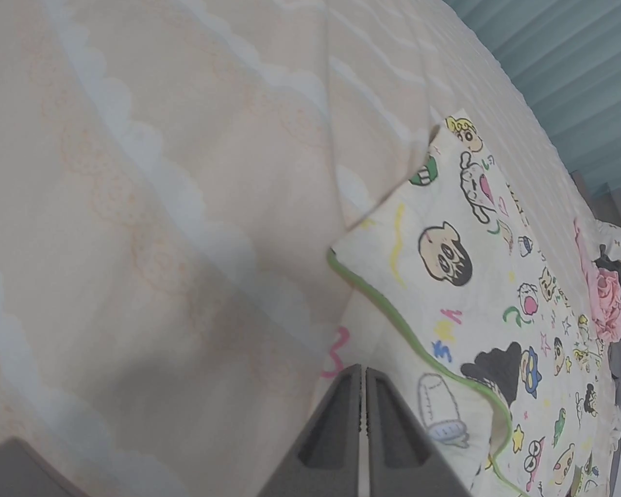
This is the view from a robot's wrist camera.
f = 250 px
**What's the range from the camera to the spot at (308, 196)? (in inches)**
4.1 inches

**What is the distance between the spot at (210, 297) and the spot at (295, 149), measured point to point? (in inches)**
2.7 inches

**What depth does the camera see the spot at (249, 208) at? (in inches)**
3.9 inches

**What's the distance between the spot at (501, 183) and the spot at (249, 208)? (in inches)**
9.7 inches

